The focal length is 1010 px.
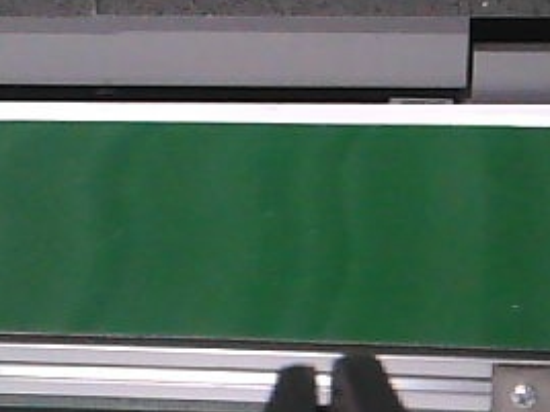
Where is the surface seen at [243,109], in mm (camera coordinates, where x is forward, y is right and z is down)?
(617, -19, -59)

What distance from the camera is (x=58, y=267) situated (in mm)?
344

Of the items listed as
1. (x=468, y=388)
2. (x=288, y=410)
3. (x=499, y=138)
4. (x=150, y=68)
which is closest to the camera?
(x=288, y=410)

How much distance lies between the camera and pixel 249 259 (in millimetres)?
342

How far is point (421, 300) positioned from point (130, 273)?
9.7 centimetres

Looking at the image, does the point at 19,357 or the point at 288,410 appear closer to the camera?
the point at 288,410

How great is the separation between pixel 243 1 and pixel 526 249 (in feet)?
0.972

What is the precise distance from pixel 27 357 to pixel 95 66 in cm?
34.7

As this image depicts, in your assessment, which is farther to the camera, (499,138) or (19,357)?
(499,138)

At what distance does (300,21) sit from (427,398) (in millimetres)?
340

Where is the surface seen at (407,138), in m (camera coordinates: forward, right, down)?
(0.411, 0.054, -0.028)

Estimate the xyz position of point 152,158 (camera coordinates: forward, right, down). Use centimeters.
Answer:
(40.8, -4.9, -1.9)

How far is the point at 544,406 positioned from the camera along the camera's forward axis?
0.962ft

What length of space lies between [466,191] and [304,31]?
0.832 ft

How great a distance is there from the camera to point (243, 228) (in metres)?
0.358

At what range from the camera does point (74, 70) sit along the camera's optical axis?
63.6 cm

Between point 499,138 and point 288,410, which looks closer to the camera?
point 288,410

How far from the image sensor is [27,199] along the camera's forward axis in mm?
386

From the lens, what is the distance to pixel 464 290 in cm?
31.8

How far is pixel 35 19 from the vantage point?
2.009ft

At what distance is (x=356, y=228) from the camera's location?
0.354 meters

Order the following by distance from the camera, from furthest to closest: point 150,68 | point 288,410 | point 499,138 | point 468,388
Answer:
point 150,68 > point 499,138 > point 468,388 > point 288,410

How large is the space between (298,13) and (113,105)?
135mm
